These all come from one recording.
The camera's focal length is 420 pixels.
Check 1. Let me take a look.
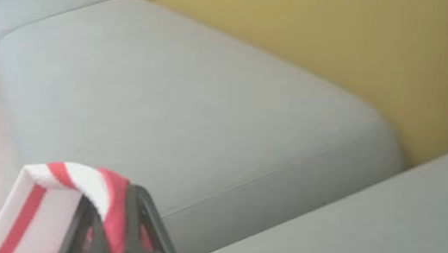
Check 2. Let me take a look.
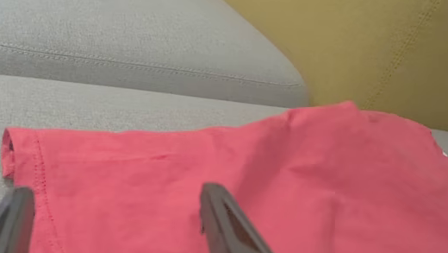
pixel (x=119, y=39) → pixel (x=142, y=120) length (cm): 26.3
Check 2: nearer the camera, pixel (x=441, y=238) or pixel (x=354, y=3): pixel (x=441, y=238)
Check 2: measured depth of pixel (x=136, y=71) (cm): 55.9
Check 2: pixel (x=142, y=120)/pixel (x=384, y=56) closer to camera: pixel (x=142, y=120)
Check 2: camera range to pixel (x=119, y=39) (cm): 56.6
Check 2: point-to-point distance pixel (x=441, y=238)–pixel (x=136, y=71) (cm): 38.5
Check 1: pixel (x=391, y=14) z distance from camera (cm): 71.8
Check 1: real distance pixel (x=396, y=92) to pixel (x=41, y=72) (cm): 71.7
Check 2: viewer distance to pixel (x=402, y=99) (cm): 71.6
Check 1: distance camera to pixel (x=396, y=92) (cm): 75.2
